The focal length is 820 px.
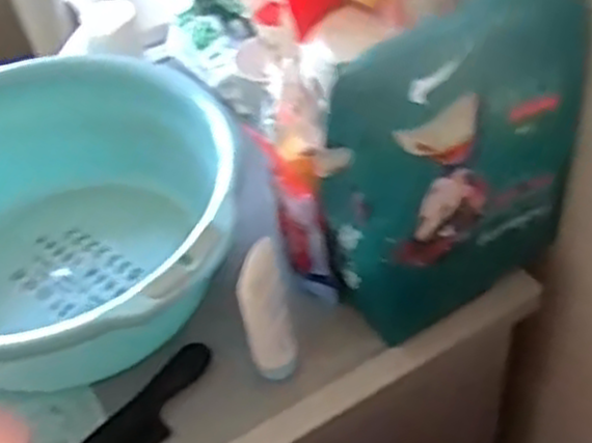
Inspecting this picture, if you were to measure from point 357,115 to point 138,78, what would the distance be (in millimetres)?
415

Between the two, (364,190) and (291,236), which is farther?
(291,236)

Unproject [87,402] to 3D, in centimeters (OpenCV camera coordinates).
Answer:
(-18.3, 15.9, 72.5)

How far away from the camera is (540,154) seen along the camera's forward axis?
66.1 cm

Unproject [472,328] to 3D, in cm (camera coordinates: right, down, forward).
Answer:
(15.8, 9.6, 73.1)

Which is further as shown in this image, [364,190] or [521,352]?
[521,352]

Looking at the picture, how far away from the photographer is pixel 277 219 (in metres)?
0.755

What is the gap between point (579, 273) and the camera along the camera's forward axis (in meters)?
0.981

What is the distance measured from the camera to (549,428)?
3.188 feet

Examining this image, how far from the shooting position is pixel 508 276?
76.4 cm

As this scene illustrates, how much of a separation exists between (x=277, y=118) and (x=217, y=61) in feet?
0.716

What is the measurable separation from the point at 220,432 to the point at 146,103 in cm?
39.6

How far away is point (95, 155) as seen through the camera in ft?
2.999

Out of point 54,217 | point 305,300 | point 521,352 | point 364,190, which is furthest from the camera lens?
point 521,352

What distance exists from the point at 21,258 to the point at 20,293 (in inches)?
1.59

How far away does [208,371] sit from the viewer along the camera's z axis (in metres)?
0.734

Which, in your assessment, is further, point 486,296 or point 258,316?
point 486,296

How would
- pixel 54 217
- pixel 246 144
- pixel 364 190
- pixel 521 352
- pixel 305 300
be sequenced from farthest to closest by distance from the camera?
pixel 521 352 → pixel 54 217 → pixel 305 300 → pixel 246 144 → pixel 364 190

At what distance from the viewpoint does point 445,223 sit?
25.64 inches

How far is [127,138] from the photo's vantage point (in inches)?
36.53

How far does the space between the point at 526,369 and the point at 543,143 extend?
414 mm

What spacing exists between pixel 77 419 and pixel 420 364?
30.4 cm

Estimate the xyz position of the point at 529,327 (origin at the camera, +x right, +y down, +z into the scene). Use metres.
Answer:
(0.280, 0.127, 0.975)
